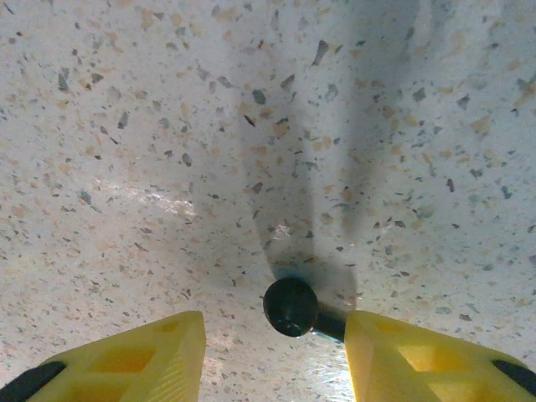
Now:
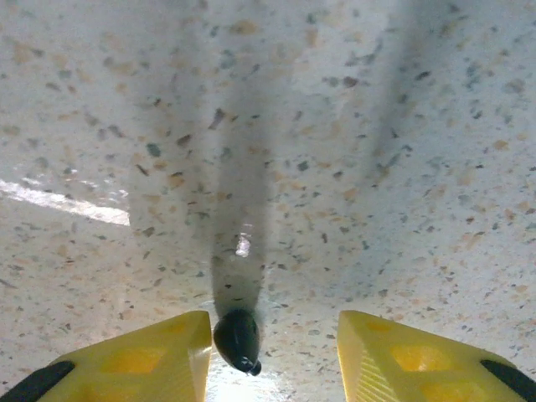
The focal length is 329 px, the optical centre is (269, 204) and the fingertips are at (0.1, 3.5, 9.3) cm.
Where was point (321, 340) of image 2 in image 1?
[452, 321]
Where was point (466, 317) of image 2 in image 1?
out of view
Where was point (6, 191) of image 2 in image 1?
[137, 155]
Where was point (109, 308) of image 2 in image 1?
[223, 274]
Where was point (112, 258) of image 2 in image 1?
[225, 218]
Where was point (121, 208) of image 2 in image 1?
[231, 164]
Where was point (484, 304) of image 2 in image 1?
out of view
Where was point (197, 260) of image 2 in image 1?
[305, 218]
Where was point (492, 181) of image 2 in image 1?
out of view
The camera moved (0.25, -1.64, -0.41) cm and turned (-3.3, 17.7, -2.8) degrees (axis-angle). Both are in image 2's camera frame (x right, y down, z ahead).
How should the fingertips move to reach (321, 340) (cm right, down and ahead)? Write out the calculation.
Match in image 1: (452, 321)
Lens distortion: small
Corrected for the turn = (452, 321) rotated by (3.3, -17.7, 2.8) degrees = (329, 294)
Parallax in y = 294 - 340 = -46 px
Pixels from centre = 294 - 204 = 90 px
Depth = (focal length * move down - pixels from centre * move ahead) / parallax = (329 * (-1.64) - 90 * (-0.41)) / (-46) = (-539.56 - (-36.9)) / (-46) = -502.66 / (-46) = 10.9 cm
Right of the camera = (x - centre x) * depth / focal length = (321 - 269) * 10.9 / 329 = 1.7 cm
Down from the camera = (y - centre y) * depth / focal length = (340 - 204) * 10.9 / 329 = 4.5 cm
Offset = (right, down, depth) - fingertips = (1.7, 4.5, 10.9) - (0.1, 3.5, 9.3) = (1.6, 1.0, 1.6) cm
Between the fingers? maybe
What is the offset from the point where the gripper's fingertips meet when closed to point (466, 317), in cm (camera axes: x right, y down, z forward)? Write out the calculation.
Match in image 1: out of view, so can't triangulate
Depth: about 11.1 cm
Right of the camera: about 6.8 cm
Down from the camera: about 3.9 cm
Offset = (right, down, depth) - fingertips = (6.8, 3.9, 11.1) - (0.1, 3.5, 9.3) = (6.7, 0.4, 1.8) cm
Between the fingers? no
